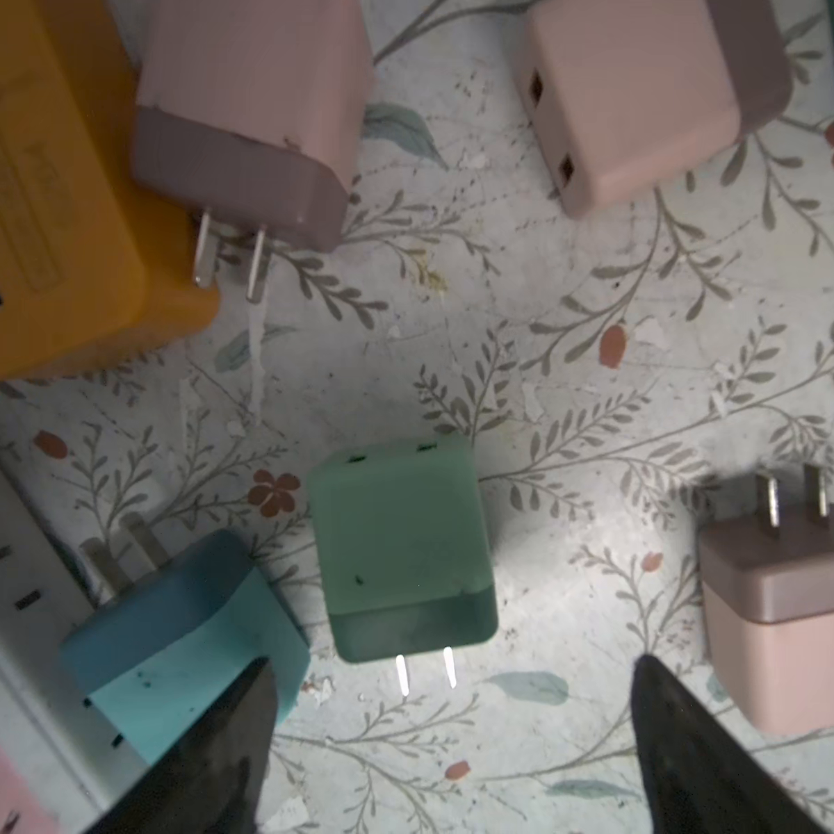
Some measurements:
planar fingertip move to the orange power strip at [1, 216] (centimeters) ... left by 9 and up by 8
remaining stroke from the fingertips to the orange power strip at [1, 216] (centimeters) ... 4
